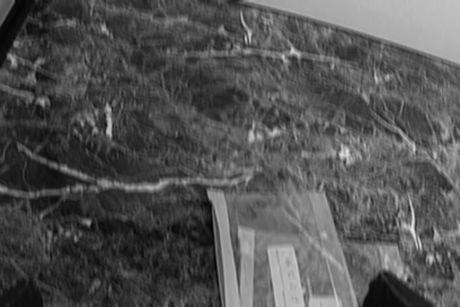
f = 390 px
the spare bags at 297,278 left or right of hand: Right.
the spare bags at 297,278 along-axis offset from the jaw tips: 15.5 cm.
